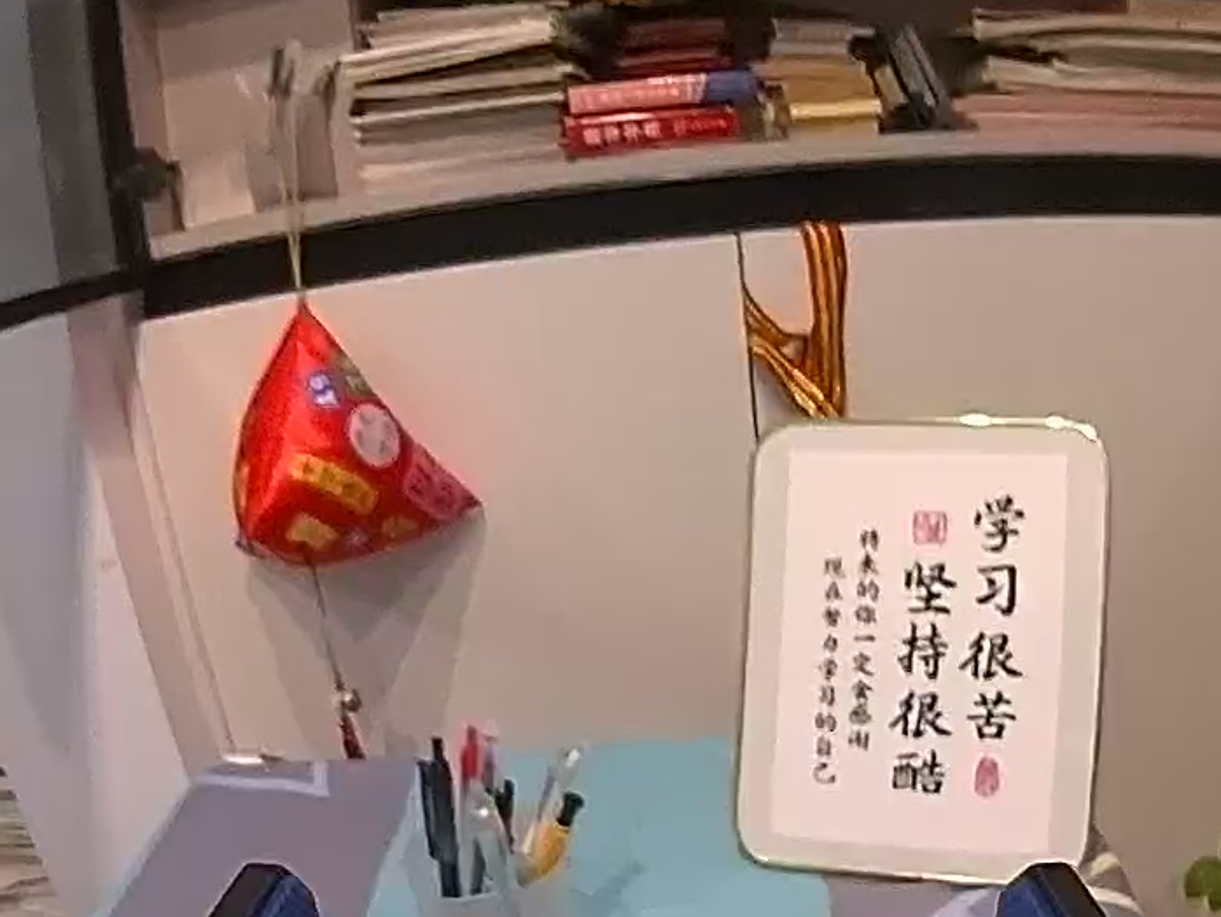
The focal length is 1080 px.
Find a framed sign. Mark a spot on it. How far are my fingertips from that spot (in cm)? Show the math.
Where the fingertips would meet: pixel (671, 885), depth ≈ 12.9 cm
Framed sign: pixel (924, 643), depth ≈ 55.0 cm
Forward = object depth - fingertip depth = 55.0 - 12.9 = 42.1 cm
Right of the fingertips ≈ 13.5 cm
Down from the fingertips ≈ -0.8 cm
Total distance = √(forward² + right² + down²) = √(42.1² + 13.5² + (-0.8)²) = 44.2 cm
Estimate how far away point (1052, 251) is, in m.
0.77
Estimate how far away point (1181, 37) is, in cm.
79.1
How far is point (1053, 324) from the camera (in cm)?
79.2
